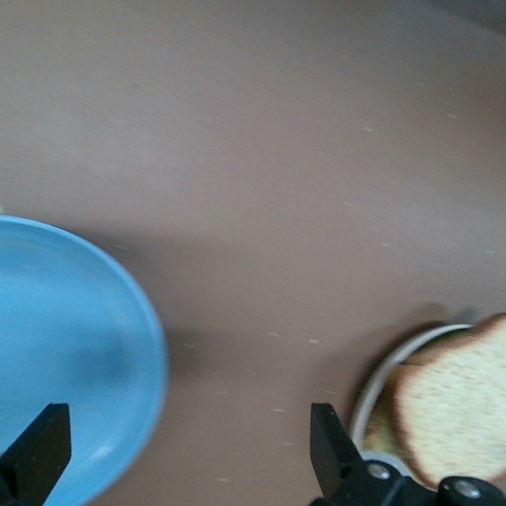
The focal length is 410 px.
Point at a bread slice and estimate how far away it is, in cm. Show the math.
Position in the image: (470, 400)
Opposite edges: (443, 345), (496, 475)
Apparent size = sqrt((496 - 443)^2 + (475 - 345)^2) = 140 px
True size ≈ 12.0 cm
Depth = focal length * true size / apparent size = 410 * 12.0 / 140 = 35.1 cm
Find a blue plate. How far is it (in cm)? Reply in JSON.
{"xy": [6, 316], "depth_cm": 25.3}
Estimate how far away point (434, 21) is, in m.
0.331
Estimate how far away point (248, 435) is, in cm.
33.4
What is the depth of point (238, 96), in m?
0.288
